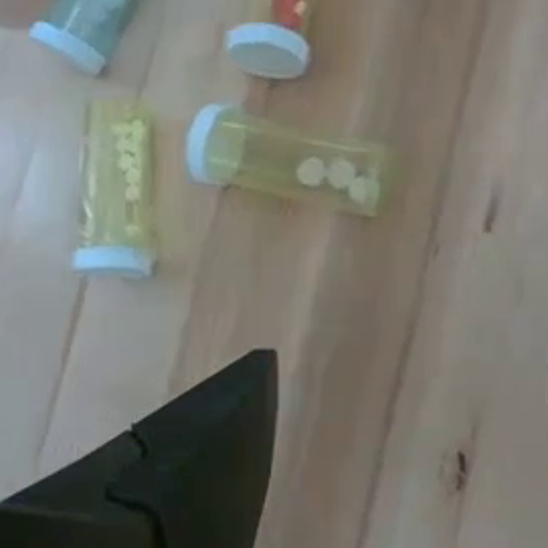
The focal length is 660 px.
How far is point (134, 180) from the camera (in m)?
0.241
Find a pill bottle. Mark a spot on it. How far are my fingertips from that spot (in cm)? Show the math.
Where the fingertips would meet: at (417, 371), depth ≈ 10.9 cm
Pill bottle: at (251, 154), depth ≈ 21.4 cm
Forward = object depth − fingertip depth = 21.4 − 10.9 = 10.5 cm
Right of the fingertips ≈ -4.4 cm
Down from the fingertips ≈ -5.3 cm
Straight-line distance = √(forward² + right² + down²) = √(10.5² + (-4.4)² + (-5.3)²) = 12.6 cm
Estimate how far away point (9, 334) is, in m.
0.248
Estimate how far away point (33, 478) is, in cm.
23.5
